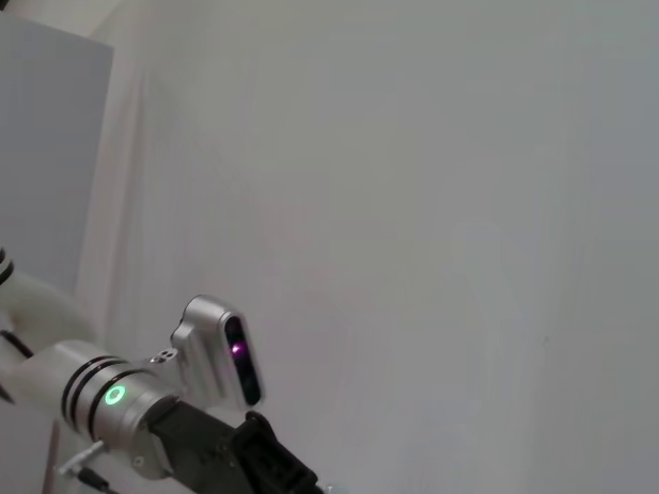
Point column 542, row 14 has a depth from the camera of 63.6 cm.
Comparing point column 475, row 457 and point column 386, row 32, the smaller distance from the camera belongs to point column 475, row 457.
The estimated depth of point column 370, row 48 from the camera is 83.4 cm.
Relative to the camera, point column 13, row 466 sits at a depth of 131.4 cm.
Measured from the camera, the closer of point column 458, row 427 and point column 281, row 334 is point column 458, row 427.
